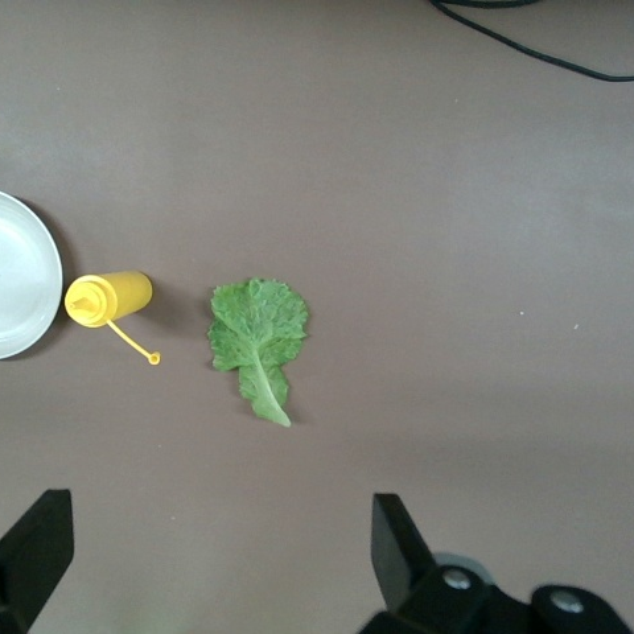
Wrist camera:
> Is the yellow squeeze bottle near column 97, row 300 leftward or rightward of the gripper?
Left
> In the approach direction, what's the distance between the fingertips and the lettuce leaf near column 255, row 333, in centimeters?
Approximately 42.5 centimeters
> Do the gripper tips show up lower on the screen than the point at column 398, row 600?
No
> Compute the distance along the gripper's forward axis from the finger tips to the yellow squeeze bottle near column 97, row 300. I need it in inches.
Approximately 12.1 inches
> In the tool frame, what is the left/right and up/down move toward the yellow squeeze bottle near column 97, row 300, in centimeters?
Left 13.5 centimeters, up 4.2 centimeters
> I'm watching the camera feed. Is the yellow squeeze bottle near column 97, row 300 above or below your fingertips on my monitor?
Above
